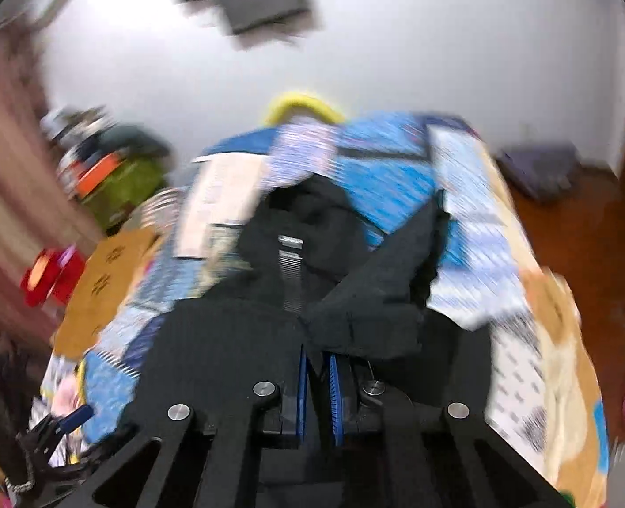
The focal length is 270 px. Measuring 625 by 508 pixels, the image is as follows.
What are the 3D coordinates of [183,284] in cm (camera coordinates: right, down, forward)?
(-28.0, 6.4, 54.1)

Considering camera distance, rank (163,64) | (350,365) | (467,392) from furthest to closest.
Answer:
(163,64)
(467,392)
(350,365)

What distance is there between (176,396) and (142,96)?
1698mm

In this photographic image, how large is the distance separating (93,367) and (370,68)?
149.8cm

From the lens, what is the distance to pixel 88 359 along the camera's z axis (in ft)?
1.301

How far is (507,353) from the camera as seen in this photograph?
22.7 cm

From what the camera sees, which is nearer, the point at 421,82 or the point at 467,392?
the point at 467,392

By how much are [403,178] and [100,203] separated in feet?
5.378

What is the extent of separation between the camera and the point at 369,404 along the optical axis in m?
0.073

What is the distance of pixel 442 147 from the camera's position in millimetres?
554

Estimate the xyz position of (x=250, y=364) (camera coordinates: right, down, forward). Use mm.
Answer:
(-79, 140, 318)

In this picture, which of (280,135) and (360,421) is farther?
(280,135)

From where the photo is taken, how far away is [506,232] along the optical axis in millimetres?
403

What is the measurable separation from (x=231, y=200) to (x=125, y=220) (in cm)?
120.9

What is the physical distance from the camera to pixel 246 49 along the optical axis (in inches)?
40.66

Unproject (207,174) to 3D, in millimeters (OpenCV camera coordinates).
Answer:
(-277, -213, 659)

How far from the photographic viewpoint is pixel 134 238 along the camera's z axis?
2.832 feet

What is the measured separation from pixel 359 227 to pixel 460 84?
3.935 ft

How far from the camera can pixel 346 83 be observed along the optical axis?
1.141 m

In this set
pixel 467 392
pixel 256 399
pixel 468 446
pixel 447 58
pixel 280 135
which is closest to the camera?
pixel 468 446

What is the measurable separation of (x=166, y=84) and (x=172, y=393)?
5.207ft

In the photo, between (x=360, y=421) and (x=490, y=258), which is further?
(x=490, y=258)

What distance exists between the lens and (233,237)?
1.862 feet
